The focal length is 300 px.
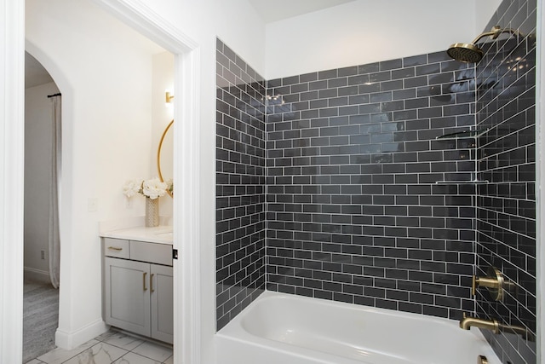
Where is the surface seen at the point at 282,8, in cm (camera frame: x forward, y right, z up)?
(229, 8, 133)

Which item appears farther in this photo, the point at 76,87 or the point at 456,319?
the point at 76,87

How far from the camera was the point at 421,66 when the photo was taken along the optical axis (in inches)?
79.8

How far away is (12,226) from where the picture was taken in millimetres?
885

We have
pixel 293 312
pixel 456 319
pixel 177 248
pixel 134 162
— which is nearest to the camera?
pixel 177 248

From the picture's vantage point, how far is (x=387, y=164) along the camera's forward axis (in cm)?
210

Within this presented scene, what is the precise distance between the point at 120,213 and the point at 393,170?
2414mm

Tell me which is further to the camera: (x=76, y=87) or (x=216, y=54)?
(x=76, y=87)

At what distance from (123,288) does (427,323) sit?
7.58 ft

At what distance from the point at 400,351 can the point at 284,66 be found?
2.26 metres

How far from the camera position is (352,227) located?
2.20 meters

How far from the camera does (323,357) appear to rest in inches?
61.9

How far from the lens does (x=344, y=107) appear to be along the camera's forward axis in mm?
2227

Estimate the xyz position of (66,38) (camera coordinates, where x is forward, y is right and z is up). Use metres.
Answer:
(2.39, -1.64, 1.14)

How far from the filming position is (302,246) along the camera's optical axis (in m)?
2.37

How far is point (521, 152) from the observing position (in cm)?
120

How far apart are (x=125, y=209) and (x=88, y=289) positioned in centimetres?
74

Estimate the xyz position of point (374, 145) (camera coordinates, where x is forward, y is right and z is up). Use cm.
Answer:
(213, 73, 26)

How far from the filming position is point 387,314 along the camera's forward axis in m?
2.07

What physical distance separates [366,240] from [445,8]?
1.64 meters

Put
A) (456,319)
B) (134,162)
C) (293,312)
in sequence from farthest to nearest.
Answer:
1. (134,162)
2. (293,312)
3. (456,319)

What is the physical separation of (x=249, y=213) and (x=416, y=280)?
1255 mm
